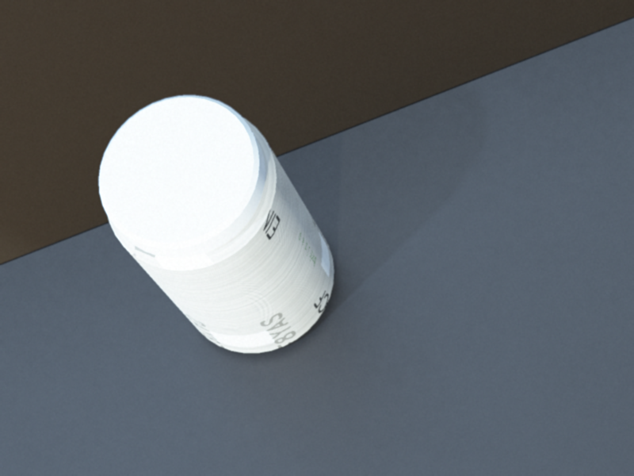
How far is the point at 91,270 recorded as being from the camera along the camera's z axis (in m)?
0.94

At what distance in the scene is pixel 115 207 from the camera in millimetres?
784

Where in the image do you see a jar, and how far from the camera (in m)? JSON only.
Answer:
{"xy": [216, 223], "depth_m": 0.770}

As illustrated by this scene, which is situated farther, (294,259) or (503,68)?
(503,68)

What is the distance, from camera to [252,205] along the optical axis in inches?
30.64

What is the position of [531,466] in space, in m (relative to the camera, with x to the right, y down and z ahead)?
(0.101, 0.107, 0.851)

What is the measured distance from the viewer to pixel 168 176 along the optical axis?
0.78m

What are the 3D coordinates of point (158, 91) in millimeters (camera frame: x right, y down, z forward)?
(-130, -120, 1478)

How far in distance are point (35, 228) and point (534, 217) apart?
2.659 ft

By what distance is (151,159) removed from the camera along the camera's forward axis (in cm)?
78.9

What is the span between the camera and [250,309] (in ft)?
2.76

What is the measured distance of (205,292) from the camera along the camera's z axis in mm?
815

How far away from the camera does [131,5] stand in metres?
1.36

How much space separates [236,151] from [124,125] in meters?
0.05

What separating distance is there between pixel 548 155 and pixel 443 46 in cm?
66.0

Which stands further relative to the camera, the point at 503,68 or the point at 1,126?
the point at 1,126

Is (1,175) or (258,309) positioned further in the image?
(1,175)

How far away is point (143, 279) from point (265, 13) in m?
0.53
